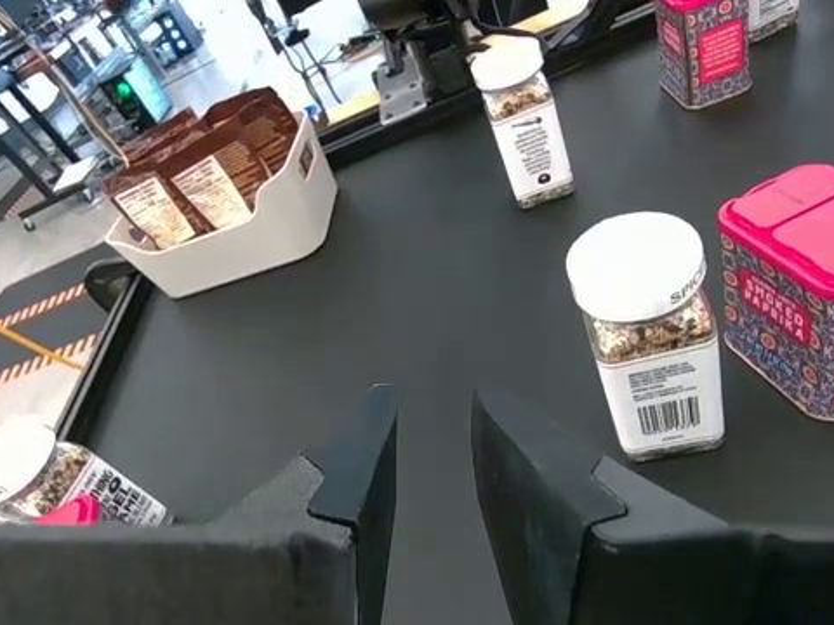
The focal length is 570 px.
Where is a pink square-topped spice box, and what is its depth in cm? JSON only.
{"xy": [826, 240], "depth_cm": 19.6}
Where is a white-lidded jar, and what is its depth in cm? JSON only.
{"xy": [30, 471], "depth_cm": 27.4}
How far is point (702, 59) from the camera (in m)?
0.39
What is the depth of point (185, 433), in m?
0.40
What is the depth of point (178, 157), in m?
0.46
